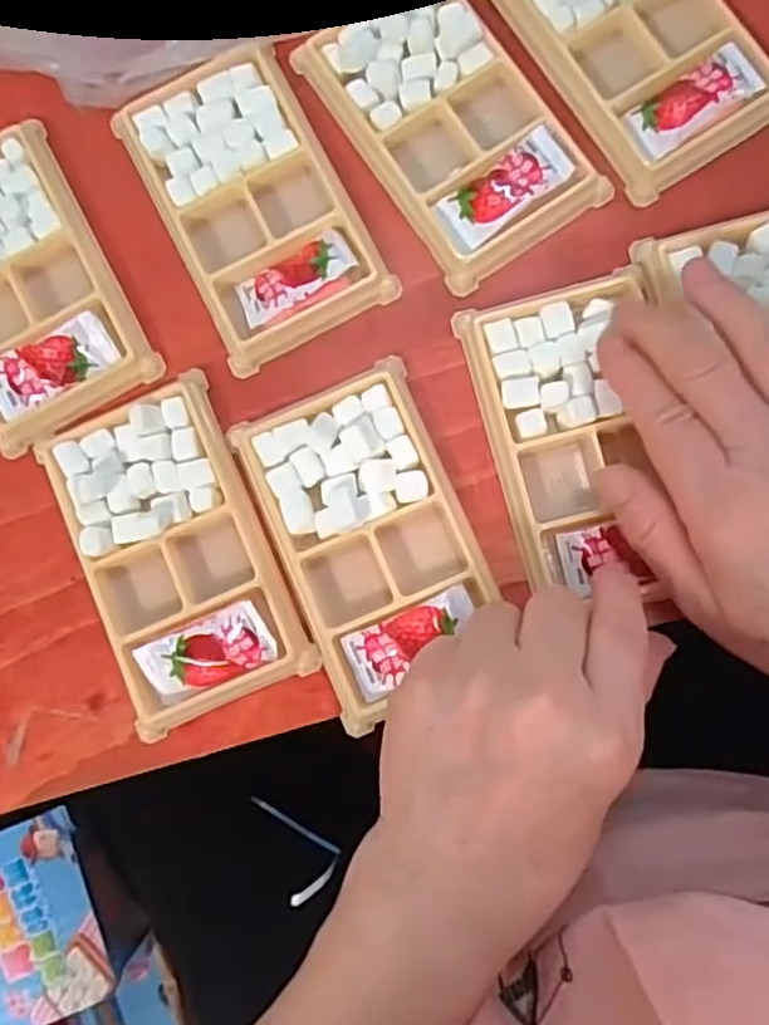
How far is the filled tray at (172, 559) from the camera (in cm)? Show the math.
Edge pixels: (113, 409), (234, 701)
Actual size ≈ 13.2 cm
Size in pixels = √((234 − 113)² + (701 − 409)²) = 316 px
Focal length ≈ 790 px
Depth = focal length × actual size / size in pixels = 790 × 13.2 / 316 = 33.0 cm
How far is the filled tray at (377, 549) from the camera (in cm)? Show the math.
Edge pixels: (238, 424), (368, 734)
Actual size ≈ 13.8 cm
Size in pixels = √((368 − 238)² + (734 − 424)²) = 336 px
Depth = focal length × actual size / size in pixels = 790 × 13.8 / 336 = 32.4 cm
